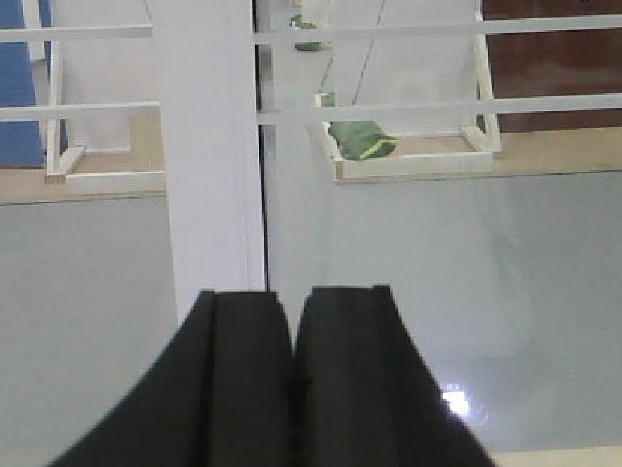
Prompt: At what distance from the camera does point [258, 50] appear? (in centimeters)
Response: It's 58.4 cm away.

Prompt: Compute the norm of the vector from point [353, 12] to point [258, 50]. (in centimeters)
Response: approx 9.2 cm

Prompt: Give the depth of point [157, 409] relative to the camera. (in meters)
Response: Roughly 0.086 m from the viewpoint.

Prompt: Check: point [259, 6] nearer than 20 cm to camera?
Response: no

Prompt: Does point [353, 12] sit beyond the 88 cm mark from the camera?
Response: no

